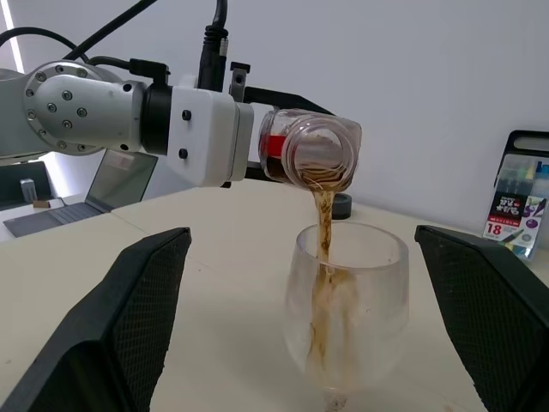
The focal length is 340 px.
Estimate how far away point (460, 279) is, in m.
0.08
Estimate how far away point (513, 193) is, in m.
0.51
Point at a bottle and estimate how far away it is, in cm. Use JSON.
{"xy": [310, 149], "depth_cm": 16.8}
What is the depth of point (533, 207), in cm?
49.4
